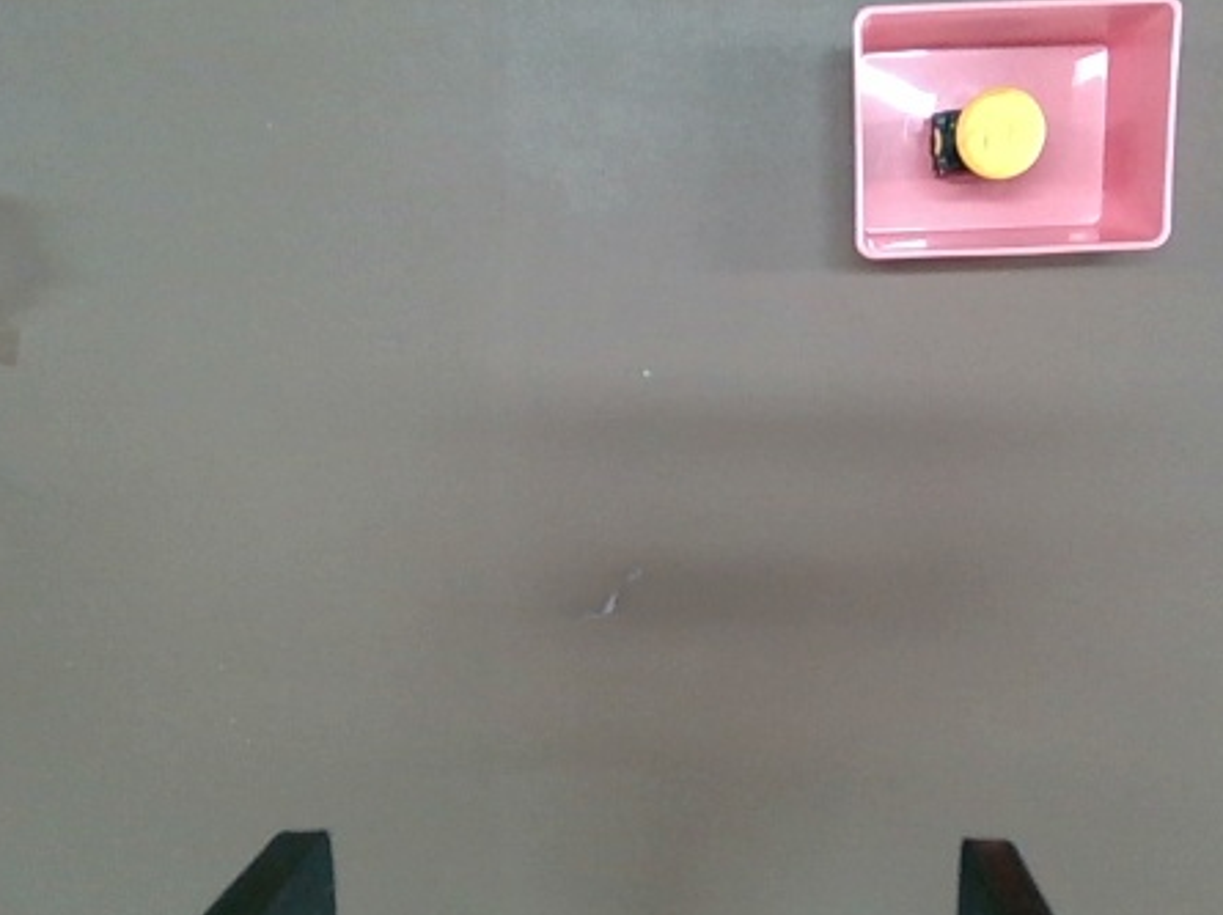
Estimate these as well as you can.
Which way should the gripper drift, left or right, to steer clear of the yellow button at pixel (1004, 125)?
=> left
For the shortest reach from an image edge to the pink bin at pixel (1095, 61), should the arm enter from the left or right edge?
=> right
